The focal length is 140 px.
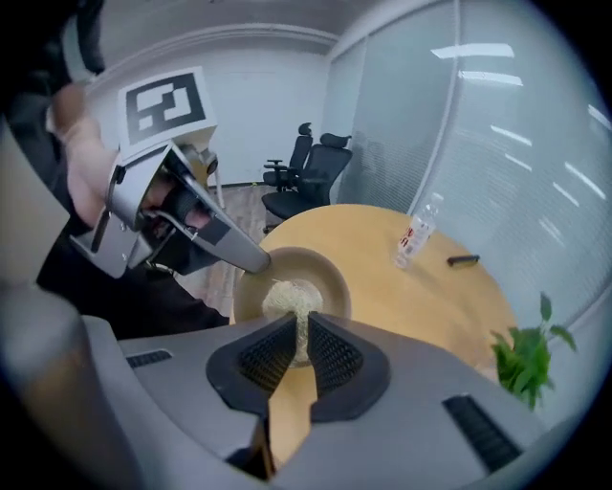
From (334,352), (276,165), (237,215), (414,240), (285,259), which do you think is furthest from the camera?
(237,215)

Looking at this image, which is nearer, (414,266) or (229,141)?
(414,266)

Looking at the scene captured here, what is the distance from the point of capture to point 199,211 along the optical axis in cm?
9.1

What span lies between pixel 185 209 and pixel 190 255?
52 millimetres

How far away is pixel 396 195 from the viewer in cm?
104.0

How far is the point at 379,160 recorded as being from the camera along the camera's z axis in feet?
3.878

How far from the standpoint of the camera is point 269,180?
202.6 cm

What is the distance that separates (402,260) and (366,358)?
0.455 meters

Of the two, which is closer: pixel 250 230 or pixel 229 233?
pixel 229 233

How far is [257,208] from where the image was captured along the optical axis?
237.8 centimetres

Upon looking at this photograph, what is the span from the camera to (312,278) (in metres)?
0.162

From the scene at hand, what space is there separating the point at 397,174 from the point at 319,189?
65.9cm

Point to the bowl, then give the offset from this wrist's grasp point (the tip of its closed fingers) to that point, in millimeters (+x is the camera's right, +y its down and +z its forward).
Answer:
(325, 272), offset (30, -20, 51)

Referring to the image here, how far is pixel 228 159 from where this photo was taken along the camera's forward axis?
8.392 ft

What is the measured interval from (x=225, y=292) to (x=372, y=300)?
1202mm

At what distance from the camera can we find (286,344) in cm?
8.6

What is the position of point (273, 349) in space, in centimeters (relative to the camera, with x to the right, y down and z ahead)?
(-1.8, 6.2, 7.2)

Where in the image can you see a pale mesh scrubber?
(290,299)

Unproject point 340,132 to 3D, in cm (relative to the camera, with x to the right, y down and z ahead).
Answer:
(53.4, -162.9, 179.1)
